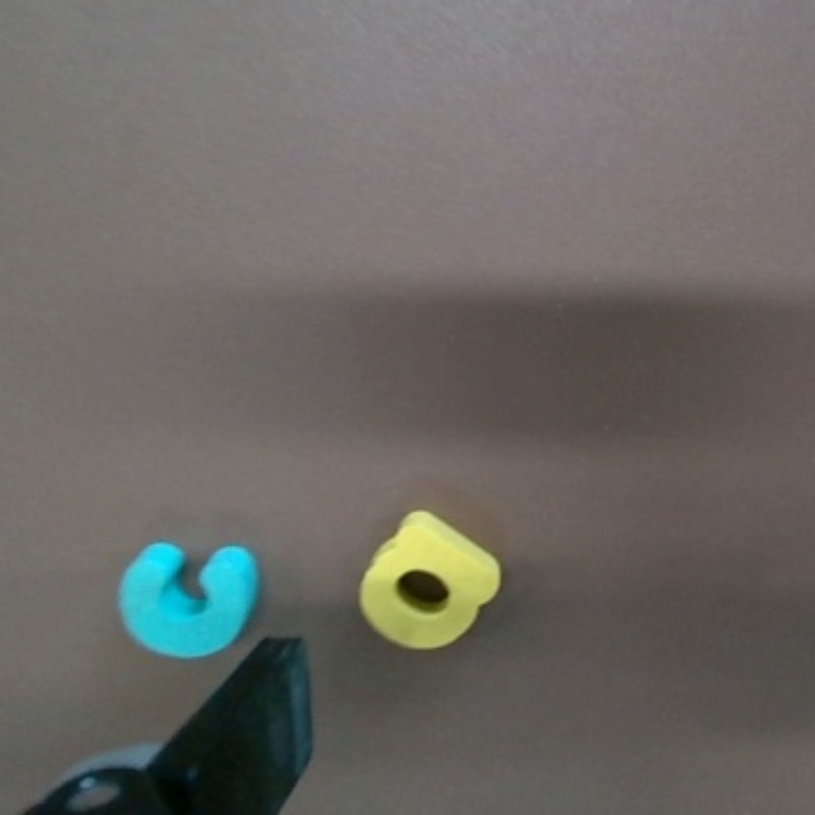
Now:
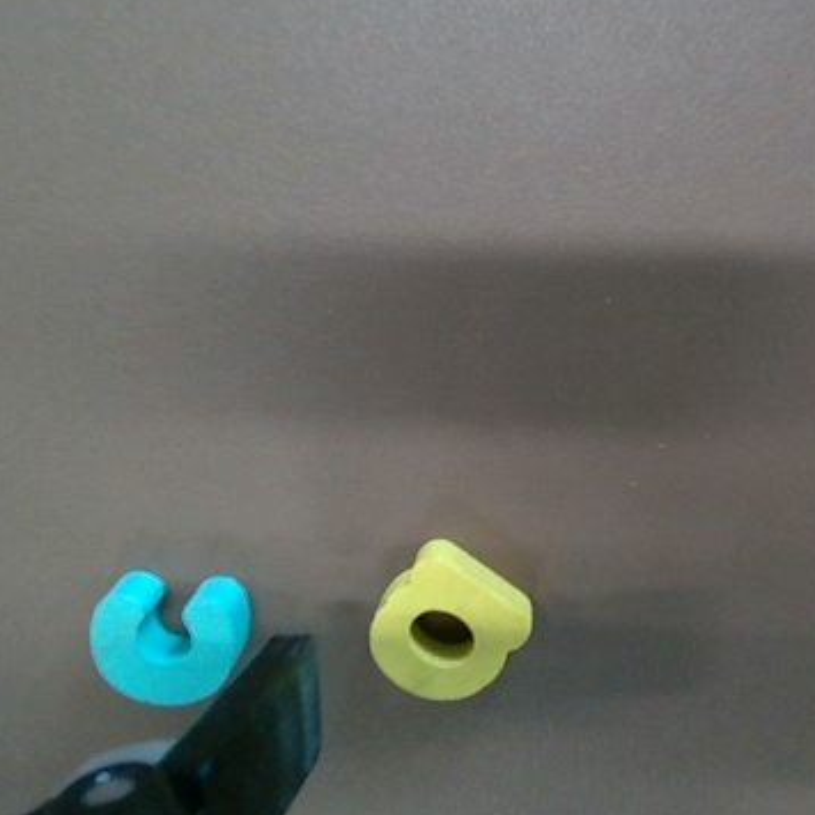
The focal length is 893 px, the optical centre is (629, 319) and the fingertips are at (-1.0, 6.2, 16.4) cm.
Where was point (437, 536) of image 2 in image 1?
[418, 507]
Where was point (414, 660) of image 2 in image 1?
[398, 613]
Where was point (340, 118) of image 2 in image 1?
[335, 156]
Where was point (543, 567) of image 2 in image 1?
[511, 532]
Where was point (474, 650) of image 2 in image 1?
[449, 605]
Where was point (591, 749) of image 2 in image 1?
[553, 689]
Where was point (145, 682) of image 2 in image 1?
[167, 638]
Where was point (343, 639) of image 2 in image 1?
[337, 598]
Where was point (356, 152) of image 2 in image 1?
[349, 185]
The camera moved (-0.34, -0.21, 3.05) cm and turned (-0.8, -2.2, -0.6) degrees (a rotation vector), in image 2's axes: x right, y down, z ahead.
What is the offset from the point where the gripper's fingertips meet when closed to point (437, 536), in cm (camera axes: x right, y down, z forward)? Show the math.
In image 1: (418, 507)
Lens distortion: small
Without the rotation = (418, 507) rotated by (0.8, 2.2, 0.6) degrees = (453, 490)
Disparity in y = 490 - 536 = -46 px
Pixels from centre = 490 - 319 = 171 px
Depth = (focal length * move down - pixels from centre * move ahead) / disparity = (893 * (-0.21) - 171 * 3.05) / (-46) = (-187.53 - 521.55) / (-46) = -709.08 / (-46) = 15.4 cm
Right of the camera = (x - centre x) * depth / focal length = (437 - 629) * 15.4 / 893 = -3.3 cm
Down from the camera = (y - centre y) * depth / focal length = (536 - 319) * 15.4 / 893 = 3.7 cm
Offset = (right, down, depth) - fingertips = (-3.3, 3.7, 15.4) - (-1.0, 6.2, 16.4) = (-2.3, -2.5, -1.0) cm
If I closed now, would that point be between the fingertips? no
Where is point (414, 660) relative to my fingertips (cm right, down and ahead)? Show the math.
In image 1: (398, 613)
Lens distortion: small
Without the rotation = (398, 613) rotated by (0.8, 2.2, 0.6) degrees = (432, 594)
Disparity in y = 594 - 660 = -66 px
Pixels from centre = 594 - 319 = 275 px
Depth = (focal length * move down - pixels from centre * move ahead) / disparity = (893 * (-0.21) - 275 * 3.05) / (-66) = (-187.53 - 838.75) / (-66) = -1026.28 / (-66) = 15.5 cm
Right of the camera = (x - centre x) * depth / focal length = (414 - 629) * 15.5 / 893 = -3.7 cm
Down from the camera = (y - centre y) * depth / focal length = (660 - 319) * 15.5 / 893 = 5.9 cm
Offset = (right, down, depth) - fingertips = (-3.7, 5.9, 15.5) - (-1.0, 6.2, 16.4) = (-2.7, -0.3, -0.9) cm
If I closed now, would that point be between the fingertips? maybe
